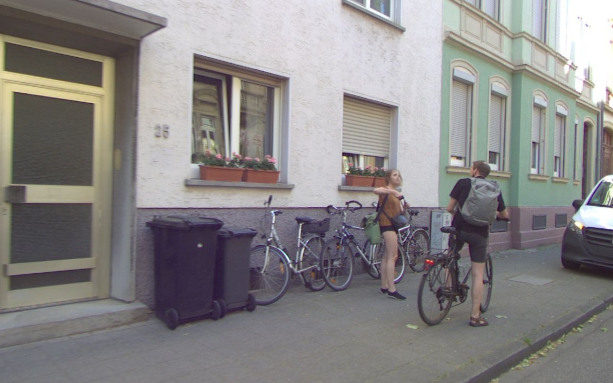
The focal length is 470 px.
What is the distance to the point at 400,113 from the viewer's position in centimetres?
856

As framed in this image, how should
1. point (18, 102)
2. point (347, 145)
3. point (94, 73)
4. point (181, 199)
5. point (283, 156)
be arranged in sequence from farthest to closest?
point (347, 145)
point (283, 156)
point (181, 199)
point (94, 73)
point (18, 102)

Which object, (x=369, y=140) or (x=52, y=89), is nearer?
(x=52, y=89)

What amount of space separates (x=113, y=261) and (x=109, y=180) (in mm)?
831

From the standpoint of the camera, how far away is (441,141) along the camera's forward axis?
31.6ft

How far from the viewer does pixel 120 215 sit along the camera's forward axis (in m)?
4.67

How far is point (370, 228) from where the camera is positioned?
21.5 feet

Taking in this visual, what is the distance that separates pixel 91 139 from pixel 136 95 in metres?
0.65

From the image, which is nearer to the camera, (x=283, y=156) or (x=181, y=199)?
(x=181, y=199)

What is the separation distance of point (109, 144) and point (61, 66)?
0.88m

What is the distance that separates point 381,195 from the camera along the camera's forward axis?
21.5 feet

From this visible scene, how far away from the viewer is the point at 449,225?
5.39 metres

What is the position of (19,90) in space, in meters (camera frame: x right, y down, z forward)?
(-2.70, -0.92, 4.07)

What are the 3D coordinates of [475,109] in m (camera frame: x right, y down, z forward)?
(3.66, -1.72, 10.83)

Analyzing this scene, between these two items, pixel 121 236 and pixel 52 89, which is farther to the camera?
pixel 121 236

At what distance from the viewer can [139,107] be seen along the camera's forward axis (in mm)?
4697

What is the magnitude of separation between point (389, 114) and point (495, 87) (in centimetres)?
432

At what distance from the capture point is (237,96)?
5.91 m

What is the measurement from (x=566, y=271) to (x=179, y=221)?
7.65 m

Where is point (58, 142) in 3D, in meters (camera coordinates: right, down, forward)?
(-2.45, -0.47, 4.31)

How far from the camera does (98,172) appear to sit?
4634 mm

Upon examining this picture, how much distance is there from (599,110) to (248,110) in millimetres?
16317

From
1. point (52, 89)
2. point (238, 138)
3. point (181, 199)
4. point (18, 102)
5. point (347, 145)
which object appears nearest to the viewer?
point (18, 102)
